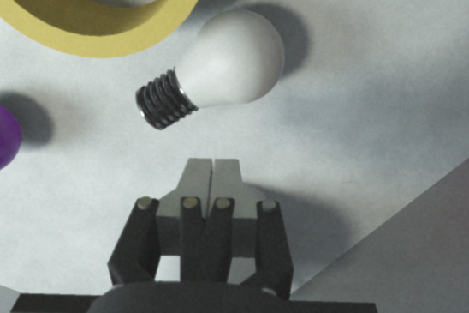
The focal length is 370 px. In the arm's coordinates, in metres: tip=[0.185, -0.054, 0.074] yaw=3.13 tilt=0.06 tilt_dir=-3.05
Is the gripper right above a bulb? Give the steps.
Bulb: at (216, 69)
Where the gripper would land: (215, 95)
Error right in the image ≈ 0.002 m
Error up in the image ≈ 0.034 m
Image right, in the arm's axes = (cos(yaw), sin(yaw)) = (cos(3.13), sin(3.13)) = (-1.000, 0.012)
Image up, in the arm's axes = (-sin(yaw), cos(yaw)) = (-0.012, -1.000)
Move = error right × image right + error up × image up = 0.002 × (-1.000, 0.012) + 0.034 × (-0.012, -1.000) = (-0.002, -0.034) m
Target = tip + move = (0.185, -0.054) + (-0.002, -0.034) = (0.183, -0.088) m
Length of the move = √((-0.002)² + (-0.034)²) = 0.034 m
Lined up (within 0.02 m)? 0.034 ≥ 0.02, so no
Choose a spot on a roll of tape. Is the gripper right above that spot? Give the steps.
Roll of tape: at (55, 6)
Where the gripper would land: (215, 95)
Error right in the image ≈ -0.069 m
Error up in the image ≈ 0.058 m
Image right, in the arm's axes = (cos(yaw), sin(yaw)) = (cos(3.13), sin(3.13)) = (-1.000, 0.012)
Image up, in the arm's axes = (-sin(yaw), cos(yaw)) = (-0.012, -1.000)
Move = error right × image right + error up × image up = -0.069 × (-1.000, 0.012) + 0.058 × (-0.012, -1.000) = (0.068, -0.059) m
Target = tip + move = (0.185, -0.054) + (0.068, -0.059) = (0.253, -0.113) m
Length of the move = √(0.068² + (-0.059)²) = 0.090 m
Lined up (within 0.02 m)? 0.090 ≥ 0.02, so no
